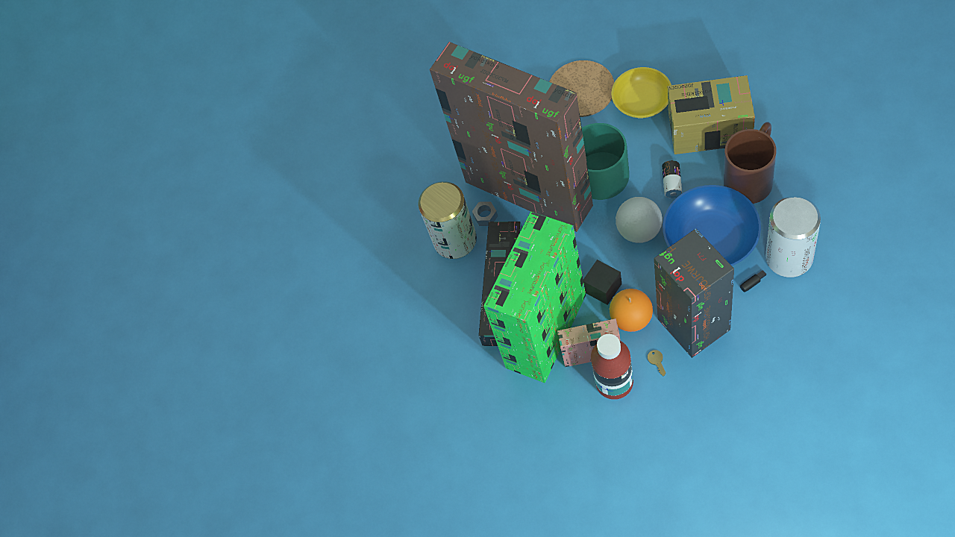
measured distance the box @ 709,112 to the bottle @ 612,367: 1.4 feet.
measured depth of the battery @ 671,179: 5.9 feet.
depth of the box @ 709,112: 5.9 feet.
